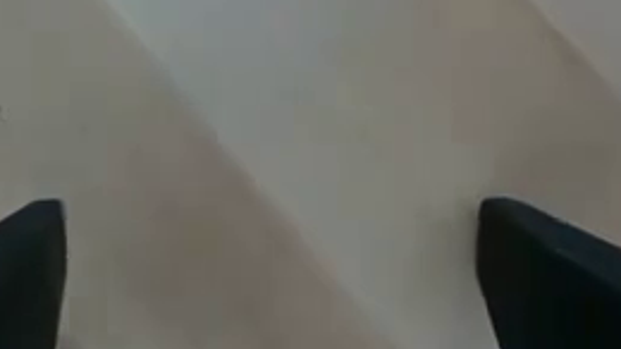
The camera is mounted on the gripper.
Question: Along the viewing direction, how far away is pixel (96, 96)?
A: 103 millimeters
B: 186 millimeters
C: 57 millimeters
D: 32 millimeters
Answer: A

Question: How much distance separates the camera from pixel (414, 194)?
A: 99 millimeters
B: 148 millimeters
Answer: A

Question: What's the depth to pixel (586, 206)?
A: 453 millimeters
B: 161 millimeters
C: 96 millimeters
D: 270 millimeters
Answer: C

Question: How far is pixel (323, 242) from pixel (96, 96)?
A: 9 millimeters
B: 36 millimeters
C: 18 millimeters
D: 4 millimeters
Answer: B

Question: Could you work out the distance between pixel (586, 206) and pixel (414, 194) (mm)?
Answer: 20 millimeters

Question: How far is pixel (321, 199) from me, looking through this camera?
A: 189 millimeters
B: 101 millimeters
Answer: B

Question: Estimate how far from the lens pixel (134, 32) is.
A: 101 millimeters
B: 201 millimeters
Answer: A

